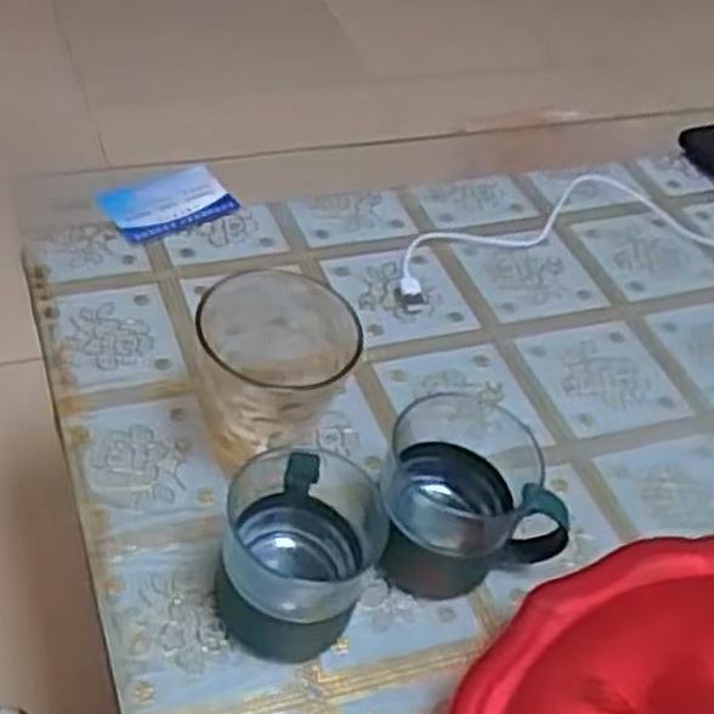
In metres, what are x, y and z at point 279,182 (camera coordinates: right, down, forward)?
(-0.064, -0.141, 0.768)

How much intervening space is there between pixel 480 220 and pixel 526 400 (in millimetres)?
176

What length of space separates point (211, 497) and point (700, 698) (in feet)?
0.840

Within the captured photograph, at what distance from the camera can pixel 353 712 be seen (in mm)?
468

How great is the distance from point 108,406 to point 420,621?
211 mm

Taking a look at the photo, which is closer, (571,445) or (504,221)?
(571,445)

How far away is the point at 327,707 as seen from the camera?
0.466 m

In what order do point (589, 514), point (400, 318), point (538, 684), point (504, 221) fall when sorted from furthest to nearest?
point (504, 221)
point (400, 318)
point (589, 514)
point (538, 684)

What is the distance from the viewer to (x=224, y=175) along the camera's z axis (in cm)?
73.5

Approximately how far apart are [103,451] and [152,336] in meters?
0.093

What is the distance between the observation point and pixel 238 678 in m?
0.465

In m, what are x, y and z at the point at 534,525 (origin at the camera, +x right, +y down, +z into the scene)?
(0.089, 0.088, 0.537)

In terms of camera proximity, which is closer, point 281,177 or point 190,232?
point 190,232

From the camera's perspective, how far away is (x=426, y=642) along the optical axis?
503 mm

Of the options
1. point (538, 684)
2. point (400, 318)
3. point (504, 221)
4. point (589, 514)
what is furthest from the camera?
point (504, 221)

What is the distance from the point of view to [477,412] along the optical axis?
60.5cm

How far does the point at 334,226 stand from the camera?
702mm

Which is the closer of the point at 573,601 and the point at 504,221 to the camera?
the point at 573,601

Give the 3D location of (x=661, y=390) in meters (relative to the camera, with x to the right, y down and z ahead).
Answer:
(0.187, 0.020, 0.658)

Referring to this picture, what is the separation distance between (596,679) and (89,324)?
1.134 feet

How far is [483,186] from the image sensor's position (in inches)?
30.23

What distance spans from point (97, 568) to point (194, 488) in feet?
0.243

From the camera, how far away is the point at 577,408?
2.083 feet
